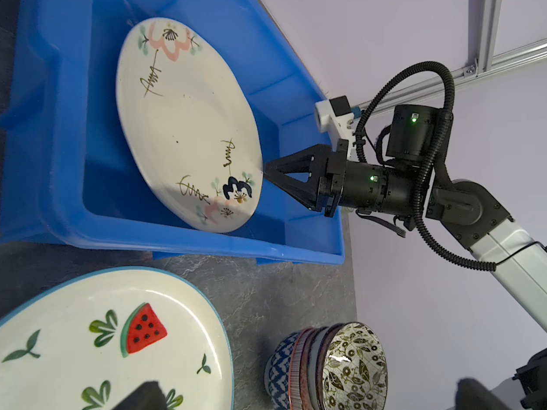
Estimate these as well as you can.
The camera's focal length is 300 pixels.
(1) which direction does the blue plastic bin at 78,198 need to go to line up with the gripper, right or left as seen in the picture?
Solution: right
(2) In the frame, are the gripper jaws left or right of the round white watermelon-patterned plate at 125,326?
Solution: right
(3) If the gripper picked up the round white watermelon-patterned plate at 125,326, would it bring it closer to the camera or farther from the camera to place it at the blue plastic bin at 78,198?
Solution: closer
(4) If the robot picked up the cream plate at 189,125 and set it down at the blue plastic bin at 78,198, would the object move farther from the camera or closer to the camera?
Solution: closer
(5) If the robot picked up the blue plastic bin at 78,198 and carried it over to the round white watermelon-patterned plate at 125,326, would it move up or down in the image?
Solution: down
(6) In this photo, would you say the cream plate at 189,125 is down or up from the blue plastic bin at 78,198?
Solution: up
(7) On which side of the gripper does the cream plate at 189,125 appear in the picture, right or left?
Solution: left
